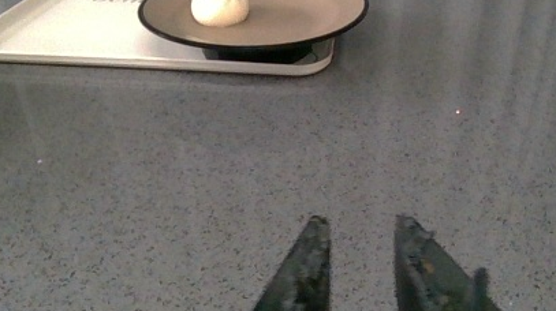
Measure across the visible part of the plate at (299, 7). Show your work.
Real size ≈ 21.4 cm
Opposite edges: (141, 20), (367, 4)
Size in the image = √((367 − 141)² + (20 − 4)²) = 227 px
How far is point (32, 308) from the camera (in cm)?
28.5
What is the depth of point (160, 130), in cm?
43.2
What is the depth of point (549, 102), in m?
0.466
